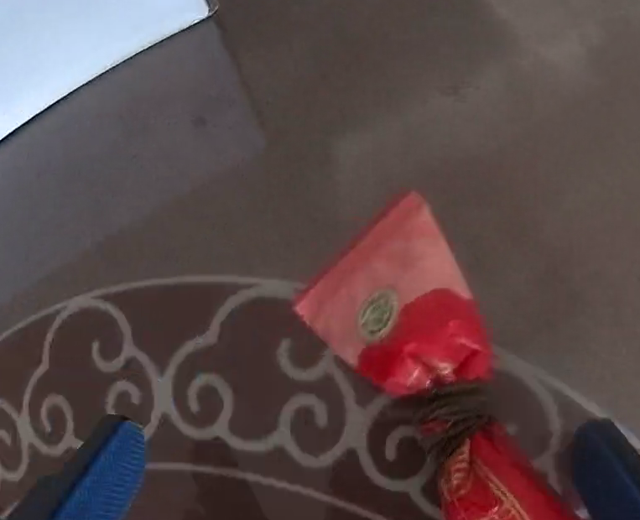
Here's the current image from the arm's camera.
the depth at the surface at (255, 479)?
=> 122 mm
the depth at the surface at (12, 434)?
=> 137 mm
the depth at the surface at (285, 515)?
=> 117 mm
the depth at the surface at (267, 456)?
=> 123 mm
the depth at the surface at (231, 96)?
=> 170 mm
